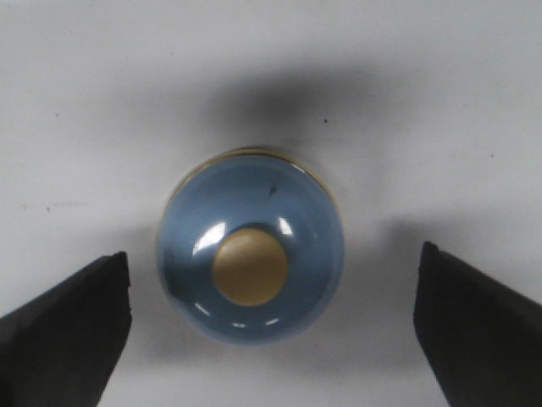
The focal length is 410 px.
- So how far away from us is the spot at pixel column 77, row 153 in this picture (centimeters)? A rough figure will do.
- Its depth is about 15 cm.
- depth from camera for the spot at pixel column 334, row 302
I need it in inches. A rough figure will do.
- Around 6 in.
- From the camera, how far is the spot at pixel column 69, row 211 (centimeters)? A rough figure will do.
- Roughly 15 cm from the viewpoint.
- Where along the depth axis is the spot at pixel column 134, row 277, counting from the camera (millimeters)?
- Close to 152 mm.
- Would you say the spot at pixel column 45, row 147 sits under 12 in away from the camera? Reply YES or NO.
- YES
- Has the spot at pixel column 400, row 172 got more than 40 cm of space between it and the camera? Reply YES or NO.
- NO
